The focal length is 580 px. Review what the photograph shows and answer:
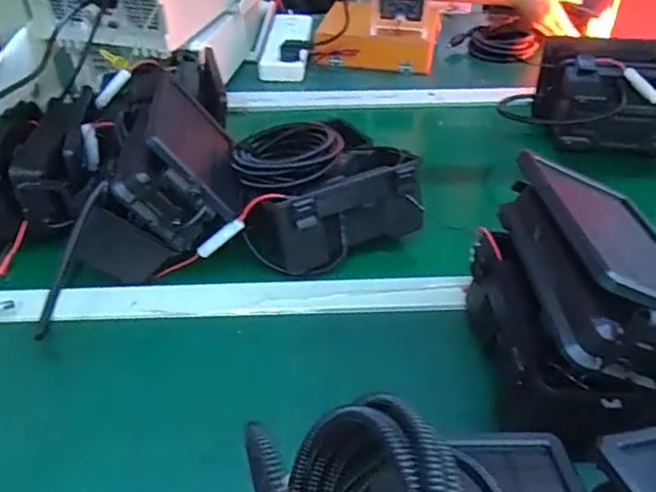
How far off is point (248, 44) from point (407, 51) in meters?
0.27

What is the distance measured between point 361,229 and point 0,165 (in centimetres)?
38.5

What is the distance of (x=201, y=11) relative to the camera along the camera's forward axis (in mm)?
833

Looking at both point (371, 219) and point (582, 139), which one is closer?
point (371, 219)

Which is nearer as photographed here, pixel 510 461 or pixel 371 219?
pixel 510 461

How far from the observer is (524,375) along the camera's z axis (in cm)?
40.7

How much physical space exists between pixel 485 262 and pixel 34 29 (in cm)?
68.8

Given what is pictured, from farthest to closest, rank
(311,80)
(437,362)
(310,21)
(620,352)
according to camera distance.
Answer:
(310,21) > (311,80) > (437,362) > (620,352)

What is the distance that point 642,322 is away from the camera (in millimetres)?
359

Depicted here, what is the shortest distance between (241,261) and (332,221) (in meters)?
0.13

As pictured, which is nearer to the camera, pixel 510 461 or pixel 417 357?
pixel 510 461

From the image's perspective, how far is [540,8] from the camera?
1012mm

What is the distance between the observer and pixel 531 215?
1.509ft

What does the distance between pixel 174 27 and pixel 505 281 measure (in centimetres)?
56.8

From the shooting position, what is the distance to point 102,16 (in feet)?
2.52

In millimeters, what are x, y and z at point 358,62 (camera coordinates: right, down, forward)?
(52, -313, 983)

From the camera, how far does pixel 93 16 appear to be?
78.5 cm

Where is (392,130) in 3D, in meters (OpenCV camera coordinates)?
(0.116, -0.209, 1.040)

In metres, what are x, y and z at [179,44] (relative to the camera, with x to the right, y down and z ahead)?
(-0.203, -0.275, 0.790)

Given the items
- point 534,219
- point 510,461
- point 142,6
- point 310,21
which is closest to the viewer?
point 510,461

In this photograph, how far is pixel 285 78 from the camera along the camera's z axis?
3.112 feet

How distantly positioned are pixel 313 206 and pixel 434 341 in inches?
7.01

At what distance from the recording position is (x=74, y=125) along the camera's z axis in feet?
2.02
